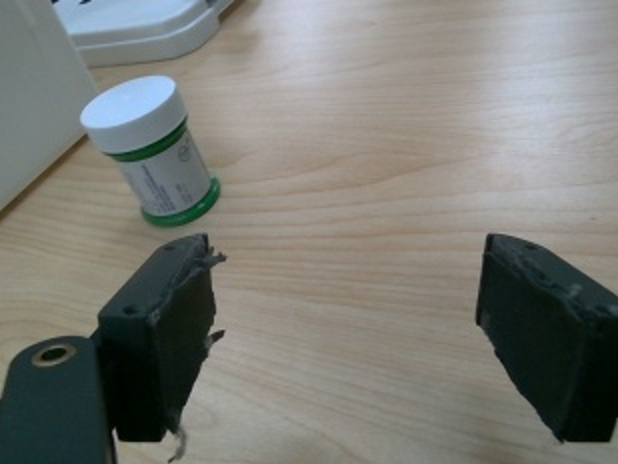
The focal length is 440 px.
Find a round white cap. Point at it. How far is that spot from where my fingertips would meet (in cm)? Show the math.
Where the fingertips would meet: pixel (345, 265), depth ≈ 11.2 cm
Round white cap: pixel (133, 115), depth ≈ 16.4 cm
Forward = object depth - fingertip depth = 16.4 - 11.2 = 5.2 cm
Right of the fingertips ≈ -7.6 cm
Down from the fingertips ≈ -5.4 cm
Total distance = √(forward² + right² + down²) = √(5.2² + (-7.6)² + (-5.4)²) = 10.7 cm
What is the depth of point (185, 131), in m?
0.179
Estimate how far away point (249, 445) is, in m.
0.121
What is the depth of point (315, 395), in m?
0.127
